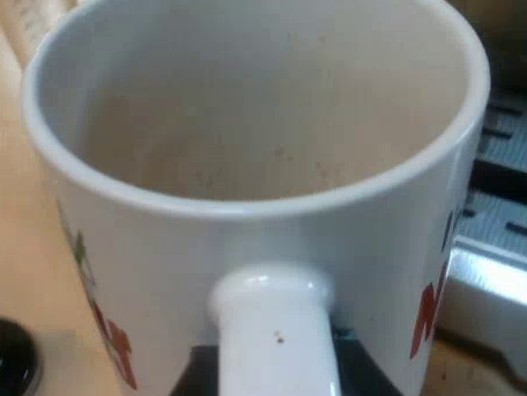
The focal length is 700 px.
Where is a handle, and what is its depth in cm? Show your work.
Location: (280, 388)
Edges: (220, 386), (337, 377)
Size in the image = √((337 - 220)² + (386 - 377)²) = 117 px
Physical size ≈ 1.5 cm
Distance from the camera = focal length × physical size / size in the image = 700 × 1.5 / 117 = 9.0 cm
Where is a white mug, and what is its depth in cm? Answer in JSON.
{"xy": [252, 124], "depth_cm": 17.5}
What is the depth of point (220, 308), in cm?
10.4
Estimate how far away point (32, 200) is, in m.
0.374
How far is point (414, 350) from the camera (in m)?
0.152
